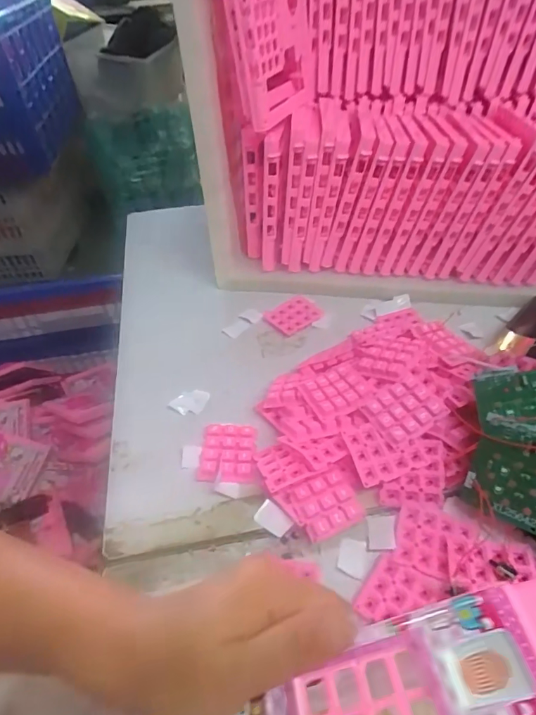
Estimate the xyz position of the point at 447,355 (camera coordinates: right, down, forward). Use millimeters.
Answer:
(170, -2, 416)

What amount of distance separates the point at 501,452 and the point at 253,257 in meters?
0.405

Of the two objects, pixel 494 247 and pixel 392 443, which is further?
pixel 494 247

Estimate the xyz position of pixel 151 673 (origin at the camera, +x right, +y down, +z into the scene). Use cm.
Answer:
(-5.2, 14.2, 19.7)

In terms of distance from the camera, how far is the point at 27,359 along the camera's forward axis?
1.157 m

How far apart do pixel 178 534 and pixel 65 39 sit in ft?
7.275

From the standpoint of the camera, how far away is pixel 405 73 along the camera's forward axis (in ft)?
1.763

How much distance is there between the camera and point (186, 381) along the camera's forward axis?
0.485 metres

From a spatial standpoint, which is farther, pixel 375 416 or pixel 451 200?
pixel 451 200

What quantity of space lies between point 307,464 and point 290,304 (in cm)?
25.1

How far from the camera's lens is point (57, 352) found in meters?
1.165

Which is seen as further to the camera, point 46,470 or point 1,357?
point 1,357

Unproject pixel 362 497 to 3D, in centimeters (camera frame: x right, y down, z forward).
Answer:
(8.0, 11.9, 37.1)

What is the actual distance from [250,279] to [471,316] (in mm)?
285

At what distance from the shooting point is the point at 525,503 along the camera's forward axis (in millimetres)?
322

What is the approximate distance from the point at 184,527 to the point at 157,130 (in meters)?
1.842

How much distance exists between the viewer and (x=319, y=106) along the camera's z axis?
0.568 metres

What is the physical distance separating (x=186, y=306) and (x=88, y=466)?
1.716 feet

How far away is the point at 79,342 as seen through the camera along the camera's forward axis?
116.3 centimetres

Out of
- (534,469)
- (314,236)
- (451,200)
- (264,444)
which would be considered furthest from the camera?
(314,236)

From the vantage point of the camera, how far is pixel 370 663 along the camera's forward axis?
0.181 metres

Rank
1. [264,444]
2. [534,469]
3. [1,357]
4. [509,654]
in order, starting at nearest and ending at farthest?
1. [509,654]
2. [534,469]
3. [264,444]
4. [1,357]

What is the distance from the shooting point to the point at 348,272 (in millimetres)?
573
